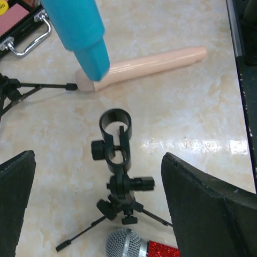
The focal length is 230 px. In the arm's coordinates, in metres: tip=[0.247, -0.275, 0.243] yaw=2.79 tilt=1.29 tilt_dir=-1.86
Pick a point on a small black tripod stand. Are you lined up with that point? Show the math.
Small black tripod stand: at (117, 160)
Where the gripper would land if it went straight down: (107, 174)
Offset right in the image ≈ 0.008 m
Offset up in the image ≈ 0.013 m
Image right, in the arm's axes = (cos(yaw), sin(yaw)) = (cos(2.79), sin(2.79)) = (-0.939, 0.344)
Image up, in the arm's axes = (-sin(yaw), cos(yaw)) = (-0.344, -0.939)
Move = offset right * image right + offset up * image up = 0.008 * (-0.939, 0.344) + 0.013 * (-0.344, -0.939) = (-0.012, -0.009) m
Goal = tip + move = (0.247, -0.275) + (-0.012, -0.009) = (0.235, -0.284) m
Length of the move = sqrt((-0.012)^2 + (-0.009)^2) = 0.015 m
Lined up (within 0.02 m)? 0.015 < 0.02, so yes
